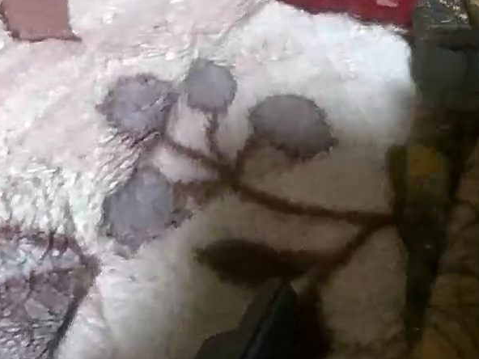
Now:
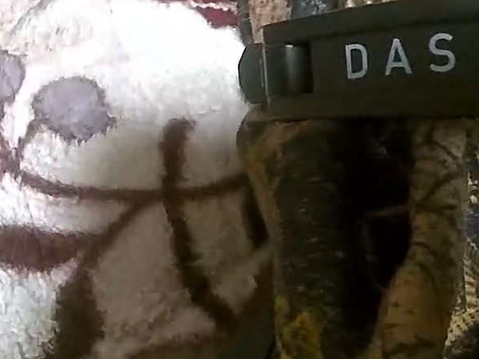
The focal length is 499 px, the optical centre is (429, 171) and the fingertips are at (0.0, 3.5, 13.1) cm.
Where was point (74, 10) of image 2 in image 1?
[278, 25]
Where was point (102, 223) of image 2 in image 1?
[335, 243]
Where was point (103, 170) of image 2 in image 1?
[331, 190]
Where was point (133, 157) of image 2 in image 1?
[361, 179]
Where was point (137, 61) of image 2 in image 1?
[351, 82]
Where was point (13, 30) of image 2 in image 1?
[219, 41]
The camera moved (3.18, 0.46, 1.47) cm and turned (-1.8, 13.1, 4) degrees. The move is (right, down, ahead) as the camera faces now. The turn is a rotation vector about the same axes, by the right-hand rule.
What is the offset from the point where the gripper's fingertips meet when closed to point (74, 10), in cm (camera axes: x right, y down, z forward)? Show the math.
Match in image 1: (278, 25)
Lens distortion: too large to triangulate
Estimated depth ≈ 14.2 cm
Right of the camera ≈ -13.1 cm
Down from the camera ≈ -5.9 cm
Offset = (right, down, depth) - fingertips = (-13.1, -5.9, 14.2) - (0.0, 3.5, 13.1) = (-13.1, -9.4, 1.1) cm
Is that point where the fingertips would close? no
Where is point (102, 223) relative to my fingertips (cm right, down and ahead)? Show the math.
Match in image 1: (335, 243)
Lens distortion: too large to triangulate
Estimated depth ≈ 11.1 cm
Right of the camera ≈ -8.7 cm
Down from the camera ≈ 1.4 cm
Offset = (right, down, depth) - fingertips = (-8.7, 1.4, 11.1) - (0.0, 3.5, 13.1) = (-8.7, -2.1, -2.0) cm
Is that point where the fingertips would close? no
